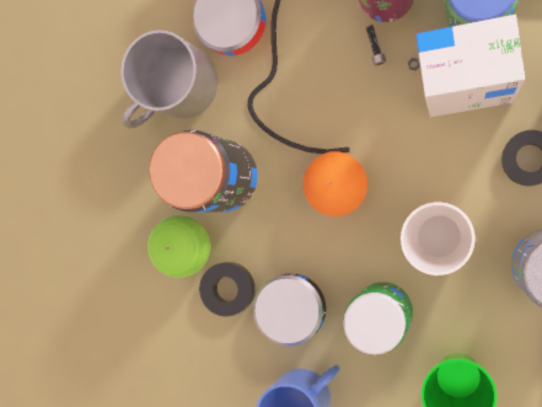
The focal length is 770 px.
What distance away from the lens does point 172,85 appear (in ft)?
3.207

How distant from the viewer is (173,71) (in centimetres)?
97.7

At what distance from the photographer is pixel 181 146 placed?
32.61 inches

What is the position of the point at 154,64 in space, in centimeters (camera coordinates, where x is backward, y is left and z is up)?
(-98.2, 14.5, 17.2)

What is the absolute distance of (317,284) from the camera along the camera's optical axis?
0.936m

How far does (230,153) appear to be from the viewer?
85.3cm

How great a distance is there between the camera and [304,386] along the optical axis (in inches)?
33.89

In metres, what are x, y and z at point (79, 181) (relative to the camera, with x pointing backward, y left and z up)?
(-1.011, 0.247, 0.028)

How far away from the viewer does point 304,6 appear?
0.944m

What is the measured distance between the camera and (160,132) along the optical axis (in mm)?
985

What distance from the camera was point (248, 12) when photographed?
0.923 meters
